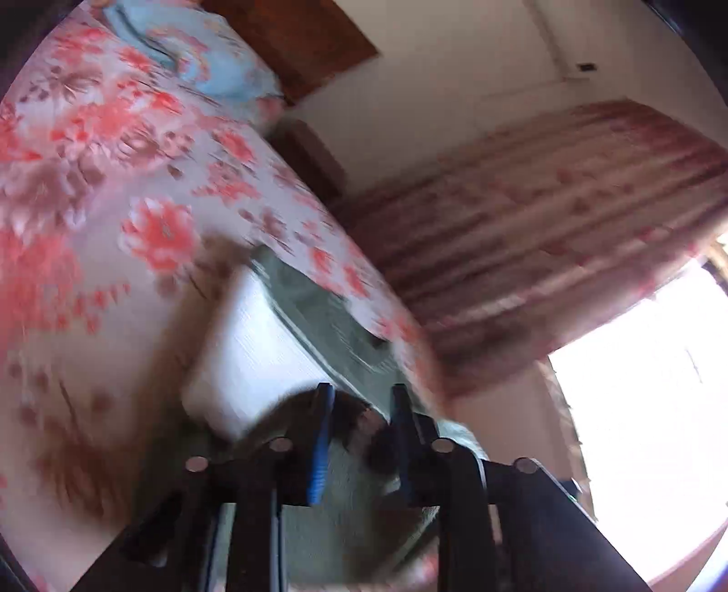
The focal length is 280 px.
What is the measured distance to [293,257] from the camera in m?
0.34

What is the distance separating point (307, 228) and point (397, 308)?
0.32m

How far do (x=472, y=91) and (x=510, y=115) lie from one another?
0.921 ft

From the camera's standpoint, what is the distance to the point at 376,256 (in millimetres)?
1146

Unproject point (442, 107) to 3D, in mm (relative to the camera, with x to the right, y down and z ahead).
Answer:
(464, -1205, 1227)

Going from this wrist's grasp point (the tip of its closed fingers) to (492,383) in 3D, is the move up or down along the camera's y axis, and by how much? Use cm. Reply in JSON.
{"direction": "down", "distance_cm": 14.2}

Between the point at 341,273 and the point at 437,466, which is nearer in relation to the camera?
the point at 437,466

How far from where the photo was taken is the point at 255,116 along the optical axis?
0.81 m

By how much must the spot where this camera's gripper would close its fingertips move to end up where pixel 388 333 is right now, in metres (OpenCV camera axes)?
(0.051, -0.005, 0.398)

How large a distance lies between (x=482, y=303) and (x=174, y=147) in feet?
2.38

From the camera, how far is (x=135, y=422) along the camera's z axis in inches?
4.50

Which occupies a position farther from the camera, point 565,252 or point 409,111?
point 409,111

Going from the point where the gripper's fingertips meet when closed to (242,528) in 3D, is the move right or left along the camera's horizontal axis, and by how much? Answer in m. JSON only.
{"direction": "left", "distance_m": 0.027}

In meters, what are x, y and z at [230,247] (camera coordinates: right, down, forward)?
(-0.127, -0.068, 0.243)

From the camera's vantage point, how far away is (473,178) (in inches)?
43.63

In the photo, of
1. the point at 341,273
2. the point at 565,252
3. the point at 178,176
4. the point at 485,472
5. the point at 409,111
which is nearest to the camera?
the point at 485,472

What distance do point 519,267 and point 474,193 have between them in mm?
523

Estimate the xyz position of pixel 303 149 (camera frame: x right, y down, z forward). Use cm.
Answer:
(-27.8, -80.5, 115.0)

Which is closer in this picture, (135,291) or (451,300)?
(135,291)

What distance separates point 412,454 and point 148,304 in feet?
0.60

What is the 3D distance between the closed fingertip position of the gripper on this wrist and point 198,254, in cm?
18.0

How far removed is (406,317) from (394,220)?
28.54 inches

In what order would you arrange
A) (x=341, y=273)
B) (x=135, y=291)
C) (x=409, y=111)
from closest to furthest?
(x=135, y=291) < (x=341, y=273) < (x=409, y=111)

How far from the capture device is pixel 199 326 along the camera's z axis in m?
0.18

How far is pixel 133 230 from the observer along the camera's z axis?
0.15m

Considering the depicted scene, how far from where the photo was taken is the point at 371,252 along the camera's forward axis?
119.4 centimetres

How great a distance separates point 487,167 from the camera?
1097mm
